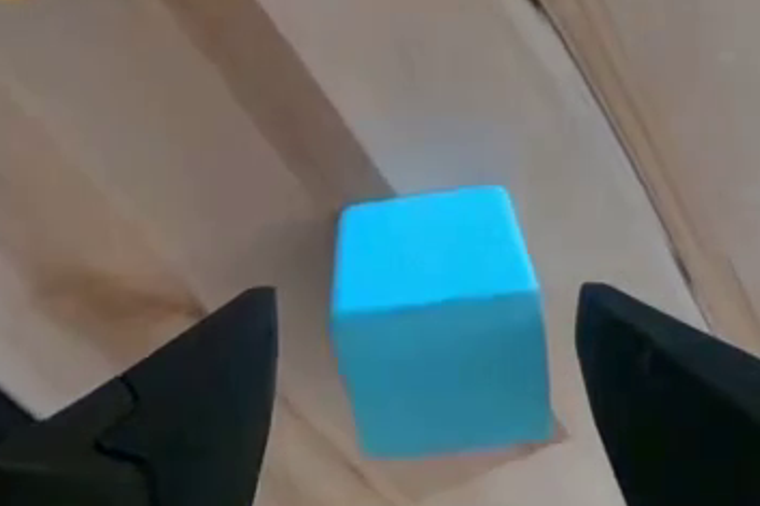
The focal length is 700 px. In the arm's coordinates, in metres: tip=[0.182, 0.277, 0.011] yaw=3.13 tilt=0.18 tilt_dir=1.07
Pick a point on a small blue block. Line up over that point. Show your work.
Small blue block: pixel (435, 319)
Spot straight below the gripper: (438, 316)
Gap right in the image ≈ -0.001 m
Gap up in the image ≈ 0.008 m
Image right, in the arm's axes = (cos(yaw), sin(yaw)) = (cos(3.13), sin(3.13)) = (-1.000, 0.012)
Image up, in the arm's axes = (-sin(yaw), cos(yaw)) = (-0.012, -1.000)
Move = gap right × image right + gap up × image up = -0.001 × (-1.000, 0.012) + 0.008 × (-0.012, -1.000) = (0.001, -0.008) m
New position = tip + move = (0.182, 0.277) + (0.001, -0.008) = (0.183, 0.269) m
Length of the move = √(0.001² + (-0.008)²) = 0.008 m
Already lined up (within 0.02 m)? 0.008 < 0.02, so yes
